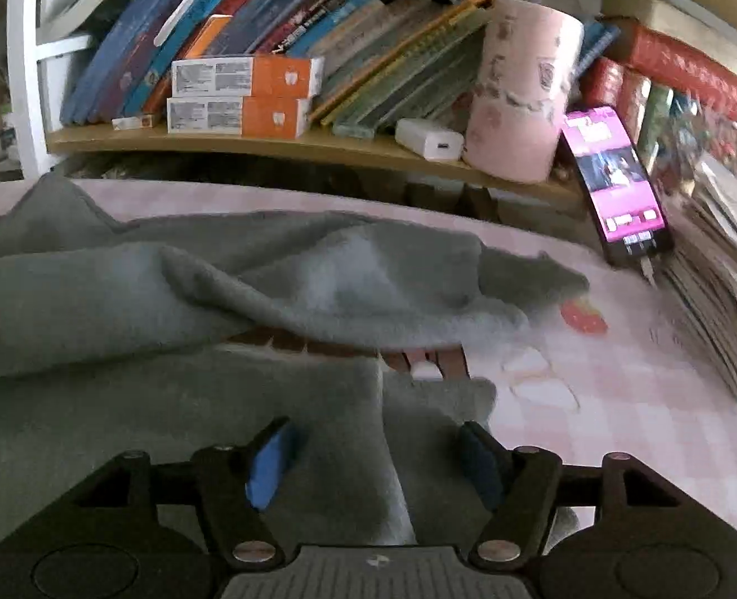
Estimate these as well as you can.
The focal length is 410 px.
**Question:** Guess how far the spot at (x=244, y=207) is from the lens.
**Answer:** 33.5 centimeters

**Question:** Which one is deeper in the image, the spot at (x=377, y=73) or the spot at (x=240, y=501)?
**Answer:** the spot at (x=377, y=73)

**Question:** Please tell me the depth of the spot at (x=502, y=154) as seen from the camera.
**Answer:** 33.7 centimeters

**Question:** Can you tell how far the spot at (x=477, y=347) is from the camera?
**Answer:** 22.3 centimeters

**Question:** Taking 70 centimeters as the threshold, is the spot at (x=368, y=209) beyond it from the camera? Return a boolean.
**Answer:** false

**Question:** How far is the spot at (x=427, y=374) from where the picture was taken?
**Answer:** 19.5 centimeters

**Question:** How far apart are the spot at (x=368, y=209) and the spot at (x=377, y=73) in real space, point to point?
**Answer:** 15.5 centimeters

